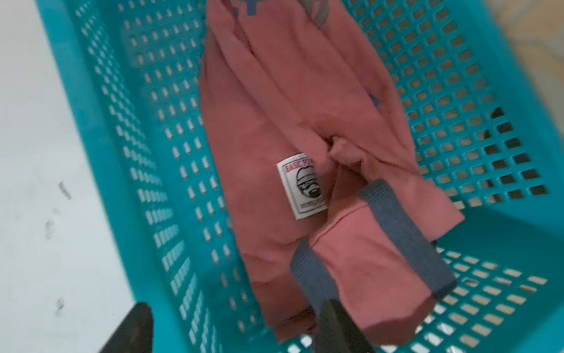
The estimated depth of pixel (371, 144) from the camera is 9.9 in.
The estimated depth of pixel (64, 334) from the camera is 8.2 in.
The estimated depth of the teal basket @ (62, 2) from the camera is 5.5 in.
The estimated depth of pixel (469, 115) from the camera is 9.8 in.
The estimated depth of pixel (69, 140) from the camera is 8.7 in.
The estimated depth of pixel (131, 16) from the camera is 9.6 in.
